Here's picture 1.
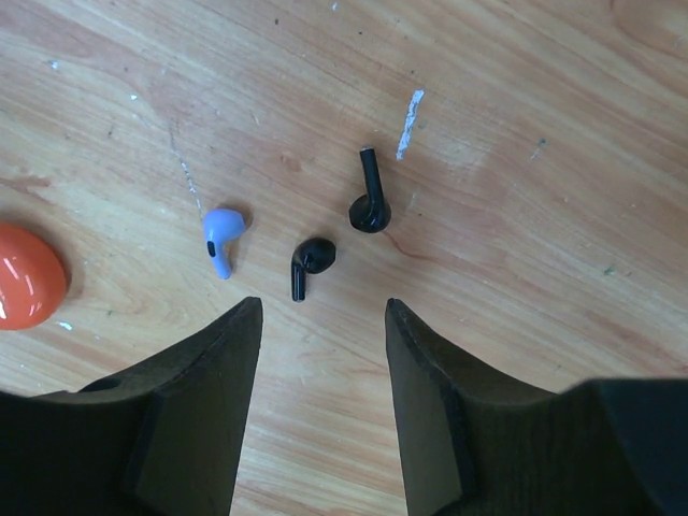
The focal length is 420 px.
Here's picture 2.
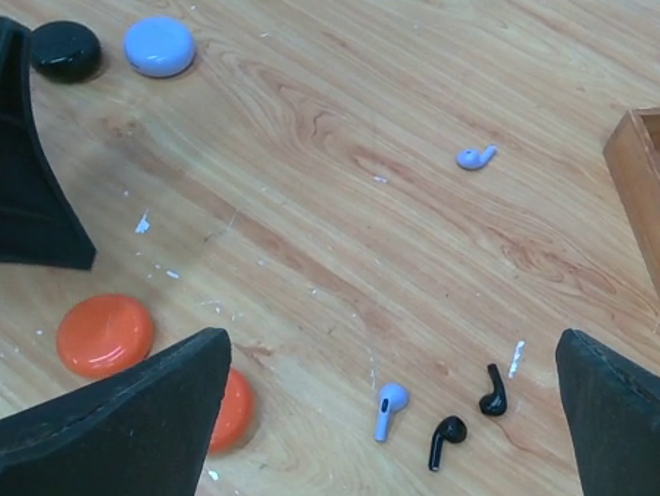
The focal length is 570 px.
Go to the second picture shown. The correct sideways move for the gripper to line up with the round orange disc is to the left.
